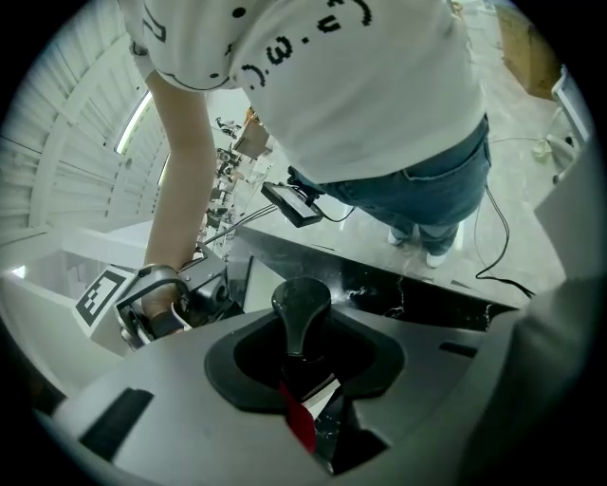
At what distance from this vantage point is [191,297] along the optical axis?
4.79 inches

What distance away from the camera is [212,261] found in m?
0.159

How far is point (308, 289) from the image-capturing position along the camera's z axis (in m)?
0.100

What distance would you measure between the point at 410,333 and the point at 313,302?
0.062 meters

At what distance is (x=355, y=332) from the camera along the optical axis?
0.066 metres

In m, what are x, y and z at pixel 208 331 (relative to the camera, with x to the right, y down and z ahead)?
(-0.051, 0.053, 0.063)

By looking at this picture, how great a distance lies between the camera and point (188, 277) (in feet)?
0.428

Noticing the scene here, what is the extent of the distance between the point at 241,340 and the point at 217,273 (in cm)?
11.1

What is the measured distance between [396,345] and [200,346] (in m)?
0.096

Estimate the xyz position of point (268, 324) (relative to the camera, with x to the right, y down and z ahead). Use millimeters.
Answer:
(-19, 53, 77)

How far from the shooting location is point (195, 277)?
0.134 m

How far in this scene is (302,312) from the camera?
0.285 feet

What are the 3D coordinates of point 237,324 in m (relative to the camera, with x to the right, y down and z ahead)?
(-0.037, 0.052, 0.072)

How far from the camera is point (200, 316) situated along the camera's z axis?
4.99 inches

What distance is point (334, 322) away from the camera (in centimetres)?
8.1
